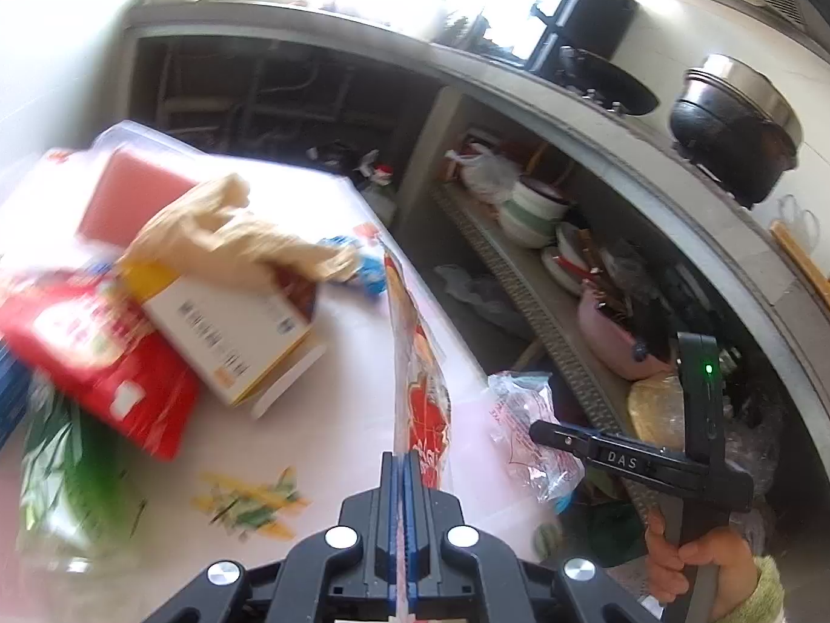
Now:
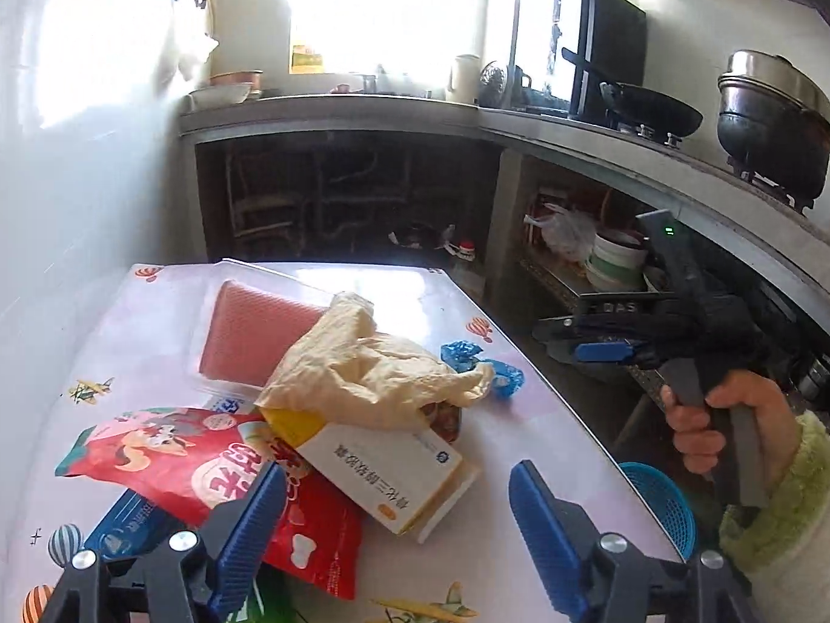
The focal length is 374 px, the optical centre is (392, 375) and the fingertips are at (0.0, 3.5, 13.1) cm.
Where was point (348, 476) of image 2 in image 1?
[190, 334]
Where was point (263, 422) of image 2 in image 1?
[122, 277]
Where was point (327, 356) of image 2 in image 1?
[184, 208]
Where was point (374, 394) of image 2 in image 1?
[218, 242]
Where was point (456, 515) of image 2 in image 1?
[298, 395]
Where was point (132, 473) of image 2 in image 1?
out of view
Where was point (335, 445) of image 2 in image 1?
[182, 300]
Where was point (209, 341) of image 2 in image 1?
[91, 202]
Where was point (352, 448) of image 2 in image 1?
[197, 306]
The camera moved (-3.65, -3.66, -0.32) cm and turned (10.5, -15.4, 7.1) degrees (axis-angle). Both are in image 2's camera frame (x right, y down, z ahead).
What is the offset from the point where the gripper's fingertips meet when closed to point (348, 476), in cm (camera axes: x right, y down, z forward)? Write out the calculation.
Match in image 1: (190, 334)
Lens distortion: too large to triangulate
Depth by eye ≈ 22.8 cm
Right of the camera ≈ -2.8 cm
Down from the camera ≈ 6.4 cm
Offset = (right, down, depth) - fingertips = (-2.8, 6.4, 22.8) - (0.0, 3.5, 13.1) = (-2.8, 2.9, 9.7) cm
Is that point where the fingertips would close? no
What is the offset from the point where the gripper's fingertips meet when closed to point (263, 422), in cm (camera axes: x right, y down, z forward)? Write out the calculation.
Match in image 1: (122, 277)
Lens distortion: too large to triangulate
Depth by eye ≈ 24.6 cm
Right of the camera ≈ -8.9 cm
Down from the camera ≈ 3.2 cm
Offset = (right, down, depth) - fingertips = (-8.9, 3.2, 24.6) - (0.0, 3.5, 13.1) = (-8.9, -0.3, 11.5) cm
Is that point where the fingertips would close? no
